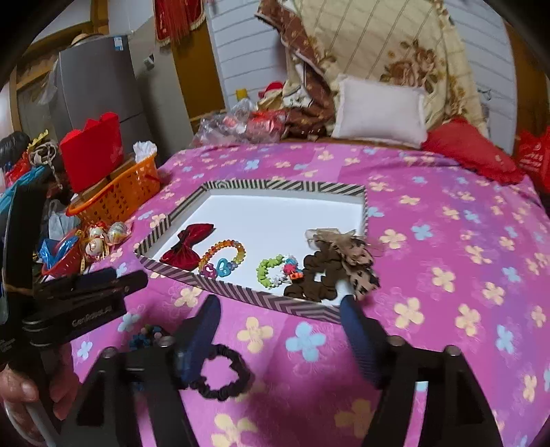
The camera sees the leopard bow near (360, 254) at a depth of 17.4 centimetres.
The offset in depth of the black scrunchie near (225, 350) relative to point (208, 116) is -61.3 centimetres.
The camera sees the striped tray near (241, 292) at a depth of 21.6 centimetres.
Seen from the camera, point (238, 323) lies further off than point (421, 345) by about 6.2 centimetres.
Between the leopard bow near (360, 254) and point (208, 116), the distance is 93.9 centimetres.
